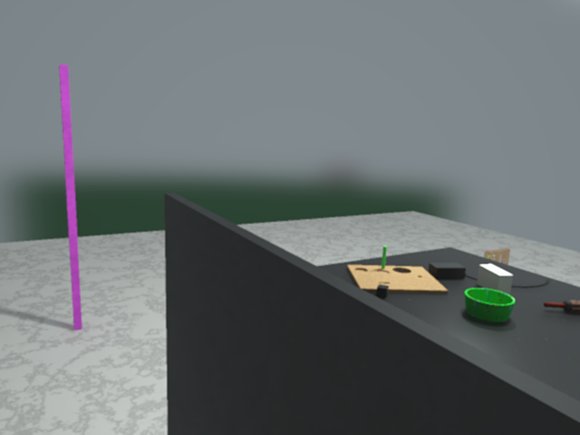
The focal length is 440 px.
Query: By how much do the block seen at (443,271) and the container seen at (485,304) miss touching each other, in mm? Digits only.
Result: 158
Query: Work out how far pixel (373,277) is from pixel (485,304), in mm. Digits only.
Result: 266
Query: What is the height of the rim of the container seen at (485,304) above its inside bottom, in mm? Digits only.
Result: 34
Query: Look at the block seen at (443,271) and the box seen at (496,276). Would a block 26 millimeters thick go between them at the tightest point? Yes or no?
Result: yes
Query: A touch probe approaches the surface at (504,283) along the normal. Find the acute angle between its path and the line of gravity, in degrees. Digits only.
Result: 90
